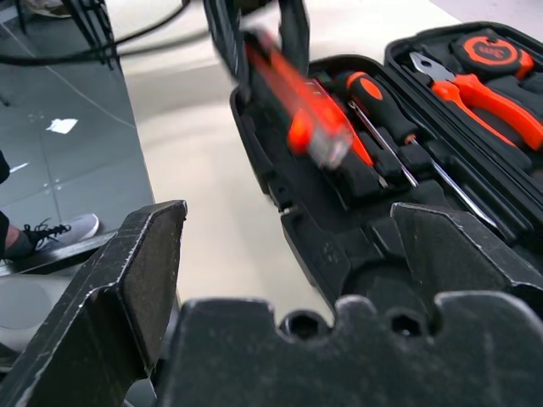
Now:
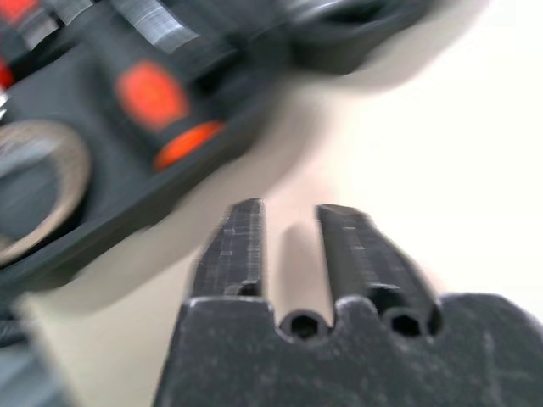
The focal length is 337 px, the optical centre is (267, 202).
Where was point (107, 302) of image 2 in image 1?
out of view
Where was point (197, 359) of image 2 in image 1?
on the gripper
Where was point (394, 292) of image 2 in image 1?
on the gripper
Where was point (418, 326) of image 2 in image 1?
on the gripper
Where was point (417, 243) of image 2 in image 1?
out of view
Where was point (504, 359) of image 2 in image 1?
on the gripper
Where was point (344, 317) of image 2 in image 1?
on the gripper
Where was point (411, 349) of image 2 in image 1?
on the gripper
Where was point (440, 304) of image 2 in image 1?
on the gripper
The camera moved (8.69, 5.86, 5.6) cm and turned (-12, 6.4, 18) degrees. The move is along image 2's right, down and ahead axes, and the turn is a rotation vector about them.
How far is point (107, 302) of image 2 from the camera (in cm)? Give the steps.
In image 1: out of view, so can't triangulate
Depth by eye ≈ 12.0 cm
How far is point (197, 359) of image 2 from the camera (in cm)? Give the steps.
In image 1: it moves with the camera, so can't triangulate
Depth by eye ≈ 4.9 cm
